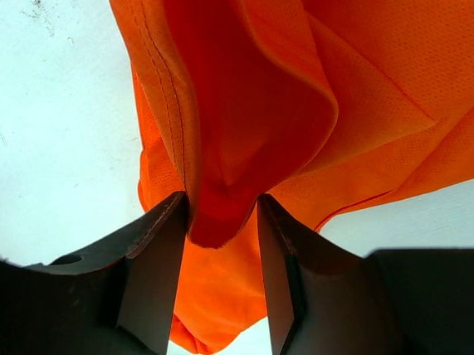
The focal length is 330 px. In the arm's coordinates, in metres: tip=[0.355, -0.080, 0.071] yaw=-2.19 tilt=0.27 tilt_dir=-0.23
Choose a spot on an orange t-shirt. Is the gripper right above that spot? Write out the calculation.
Orange t-shirt: at (304, 81)
Spot straight below the gripper: (222, 198)
Error right in the image ≈ 0.030 m
Error up in the image ≈ 0.056 m
Image right, in the arm's axes = (cos(yaw), sin(yaw)) = (cos(-2.19), sin(-2.19)) = (-0.580, -0.814)
Image up, in the arm's axes = (-sin(yaw), cos(yaw)) = (0.814, -0.580)
Move = error right * image right + error up * image up = 0.030 * (-0.580, -0.814) + 0.056 * (0.814, -0.580) = (0.028, -0.057) m
New position = tip + move = (0.355, -0.080) + (0.028, -0.057) = (0.383, -0.137) m
Distance to move = sqrt(0.028^2 + (-0.057)^2) = 0.064 m
Lined up (within 0.02 m)? 0.064 >= 0.02, so no
